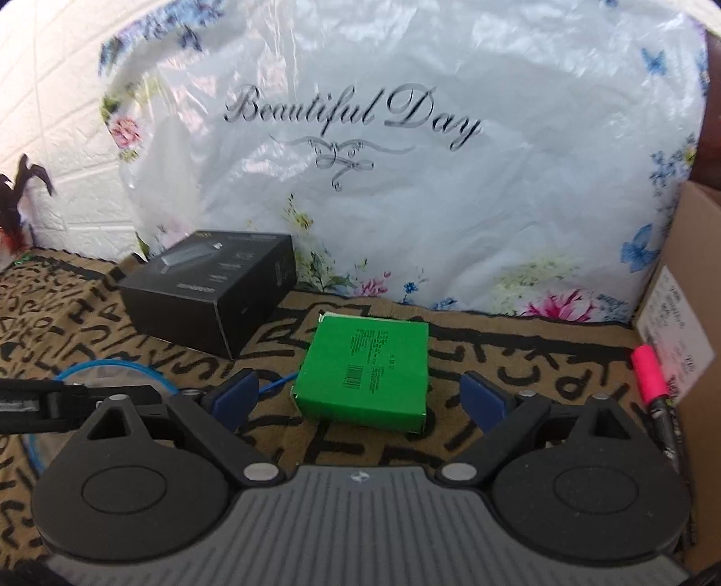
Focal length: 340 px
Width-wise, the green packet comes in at 2.4 inches.
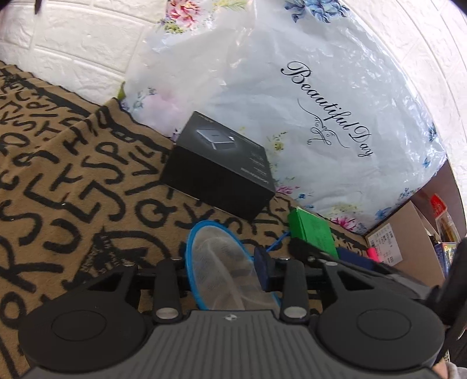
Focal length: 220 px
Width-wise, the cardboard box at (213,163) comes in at 3.7 inches.
